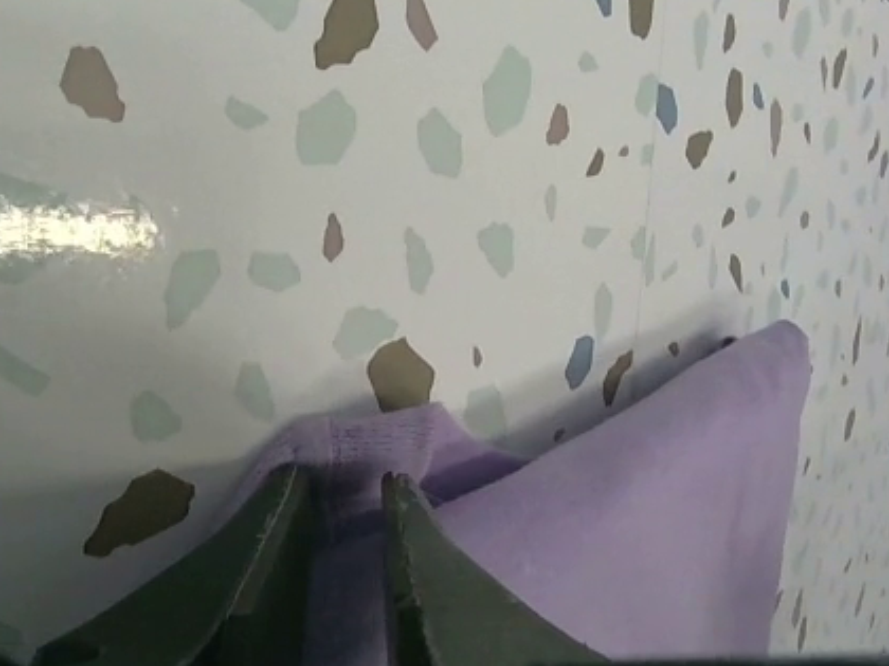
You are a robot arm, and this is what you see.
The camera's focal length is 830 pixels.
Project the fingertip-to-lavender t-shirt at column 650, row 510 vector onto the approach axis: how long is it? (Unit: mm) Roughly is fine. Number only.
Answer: 36
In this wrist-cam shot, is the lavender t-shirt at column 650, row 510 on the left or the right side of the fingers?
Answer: right
